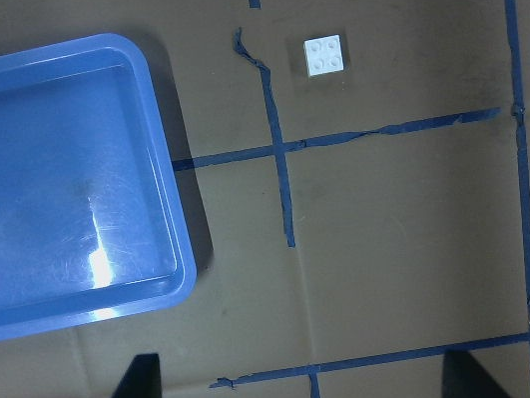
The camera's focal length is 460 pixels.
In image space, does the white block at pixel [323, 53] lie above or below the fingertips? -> The white block at pixel [323, 53] appears above the fingertips in the image.
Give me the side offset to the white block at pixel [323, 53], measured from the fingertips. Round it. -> For the white block at pixel [323, 53]: 4 cm right.
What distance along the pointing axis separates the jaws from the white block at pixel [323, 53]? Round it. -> The white block at pixel [323, 53] is 28 cm ahead.
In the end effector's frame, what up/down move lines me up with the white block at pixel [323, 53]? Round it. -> For the arm to point straight at the white block at pixel [323, 53], its up/down shift in the tool frame is 16 cm up.
